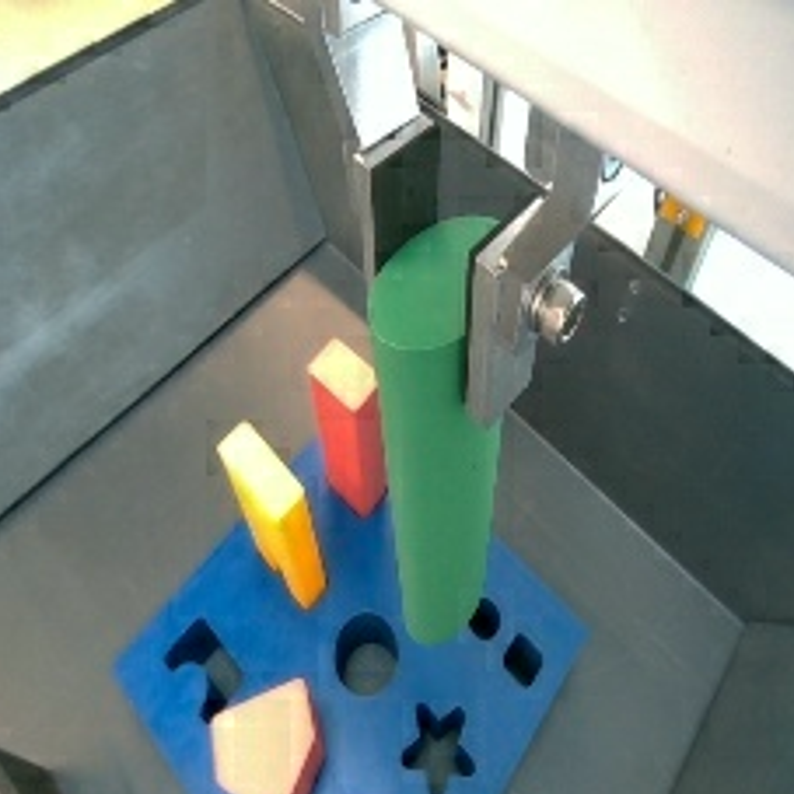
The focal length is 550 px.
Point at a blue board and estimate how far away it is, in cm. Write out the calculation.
Location: (498, 683)
Opposite edges: (167, 602), (505, 786)
Size in pixels = sqrt((505 - 167)^2 + (786 - 602)^2) = 385 px
True size ≈ 24.4 cm
Distance = focal length * true size / size in pixels = 550 * 24.4 / 385 = 34.9 cm
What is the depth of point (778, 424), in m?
0.362
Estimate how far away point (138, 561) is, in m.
0.443
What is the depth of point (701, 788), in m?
0.366
